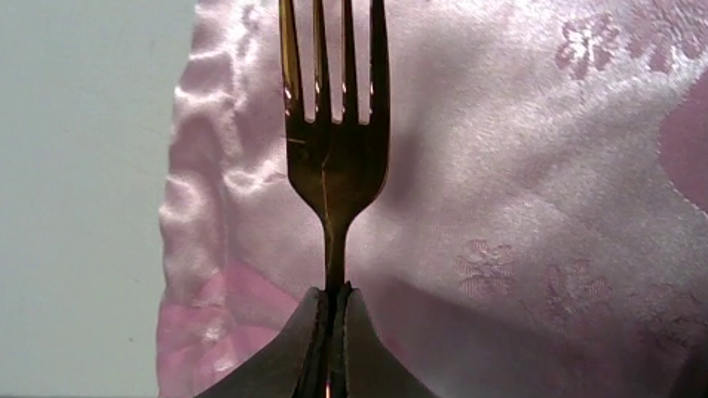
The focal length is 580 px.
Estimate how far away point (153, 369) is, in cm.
25.2
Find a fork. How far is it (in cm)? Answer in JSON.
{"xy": [336, 156], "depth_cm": 12.9}
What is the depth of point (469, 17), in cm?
14.3
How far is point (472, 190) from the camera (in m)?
0.15
